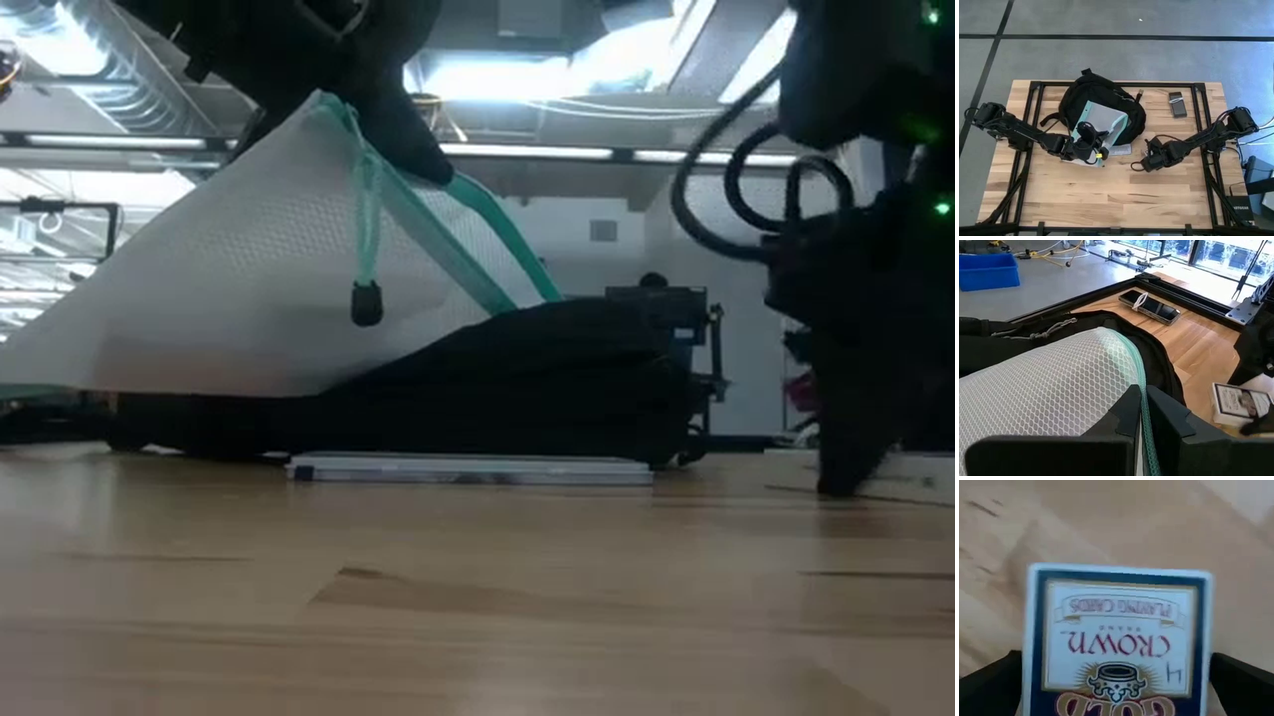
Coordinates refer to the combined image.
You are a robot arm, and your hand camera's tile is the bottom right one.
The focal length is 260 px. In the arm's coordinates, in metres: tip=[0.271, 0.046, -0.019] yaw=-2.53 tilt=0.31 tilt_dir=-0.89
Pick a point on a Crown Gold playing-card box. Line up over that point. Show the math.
Crown Gold playing-card box: at (1117, 615)
Where the gripper would land: (1121, 665)
Error right in the image ≈ -0.003 m
Error up in the image ≈ 0.022 m
Image right, in the arm's axes = (cos(yaw), sin(yaw)) = (cos(-2.53), sin(-2.53)) = (-0.819, -0.574)
Image up, in the arm's axes = (-sin(yaw), cos(yaw)) = (0.574, -0.819)
Move = error right * image right + error up * image up = -0.003 * (-0.819, -0.574) + 0.022 * (0.574, -0.819) = (0.015, -0.016) m
Goal = tip + move = (0.271, 0.046) + (0.015, -0.016) = (0.286, 0.030) m
Distance to move = sqrt(0.015^2 + (-0.016)^2) = 0.022 m
Lined up before moving (within 0.02 m)? 0.022 >= 0.02, so no
